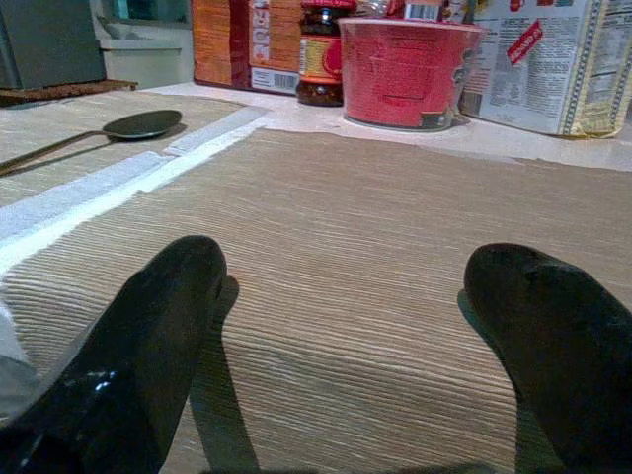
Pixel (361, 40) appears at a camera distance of 32.8 cm.
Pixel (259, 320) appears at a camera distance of 10.1 cm.
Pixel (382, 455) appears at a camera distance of 9.4 cm.
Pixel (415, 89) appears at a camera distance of 32.9 cm.
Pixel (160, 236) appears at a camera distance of 13.8 cm.
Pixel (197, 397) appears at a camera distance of 10.2 cm.
